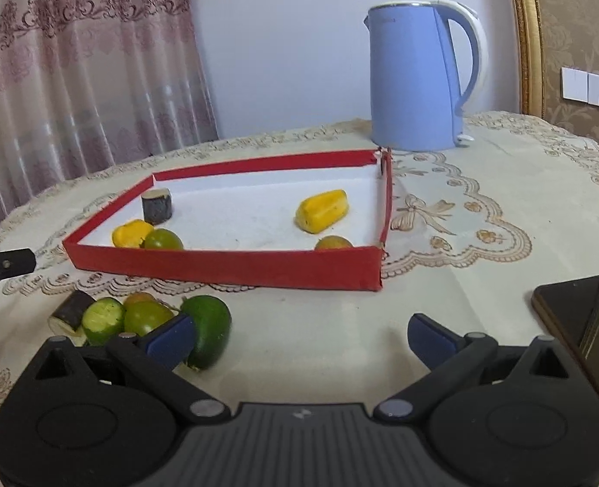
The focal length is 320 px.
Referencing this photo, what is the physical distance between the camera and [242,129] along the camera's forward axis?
1326 millimetres

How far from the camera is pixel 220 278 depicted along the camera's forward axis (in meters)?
0.23

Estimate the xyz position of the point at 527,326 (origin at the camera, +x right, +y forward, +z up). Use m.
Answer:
(0.133, 0.150, -0.050)

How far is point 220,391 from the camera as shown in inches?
6.03

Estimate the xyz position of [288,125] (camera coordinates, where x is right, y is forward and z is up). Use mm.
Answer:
(-44, 1228, 468)

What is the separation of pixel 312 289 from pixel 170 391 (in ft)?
0.51

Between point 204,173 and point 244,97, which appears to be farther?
point 244,97

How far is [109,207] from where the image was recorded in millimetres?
339

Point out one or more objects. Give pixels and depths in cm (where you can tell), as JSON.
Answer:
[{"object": "green-orange fruit", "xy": [147, 316], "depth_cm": 16.9}, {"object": "dark cylinder", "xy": [157, 207], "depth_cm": 32.6}, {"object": "green fruit", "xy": [163, 240], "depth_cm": 24.5}, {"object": "avocado", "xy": [208, 331], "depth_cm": 16.3}, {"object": "orange fruit", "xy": [333, 243]}, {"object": "kettle", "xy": [415, 76], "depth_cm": 38.8}]

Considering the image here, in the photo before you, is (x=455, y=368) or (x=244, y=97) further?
(x=244, y=97)

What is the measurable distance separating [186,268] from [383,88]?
378 mm

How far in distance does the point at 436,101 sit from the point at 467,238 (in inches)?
10.43

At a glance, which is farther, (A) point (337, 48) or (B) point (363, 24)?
(A) point (337, 48)

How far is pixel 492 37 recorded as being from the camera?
0.69 m

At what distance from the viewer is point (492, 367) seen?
0.08 metres

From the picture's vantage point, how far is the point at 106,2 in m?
0.75

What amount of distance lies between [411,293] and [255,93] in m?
1.22

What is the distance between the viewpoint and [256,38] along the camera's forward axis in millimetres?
1064
